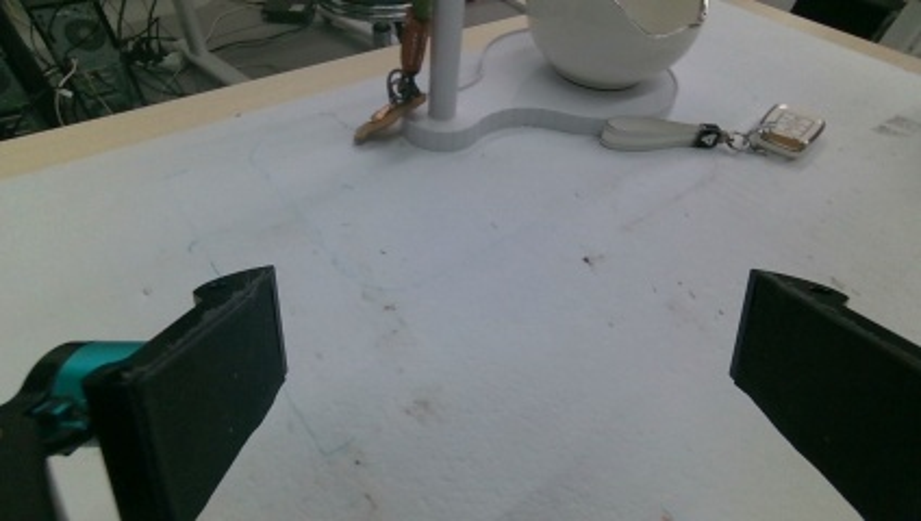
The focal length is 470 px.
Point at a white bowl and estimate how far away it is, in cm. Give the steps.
Position in the image: (609, 42)
Edges: (537, 44), (689, 44)
Size in pixels = 689 − 537 = 152 px
True size ≈ 10.9 cm
Depth = focal length × true size ÷ size in pixels = 470 × 10.9 ÷ 152 = 33.7 cm
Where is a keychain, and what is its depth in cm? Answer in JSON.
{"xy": [787, 131], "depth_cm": 35.7}
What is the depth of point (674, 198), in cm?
31.4
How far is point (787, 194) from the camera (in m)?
0.328
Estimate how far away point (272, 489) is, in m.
0.173
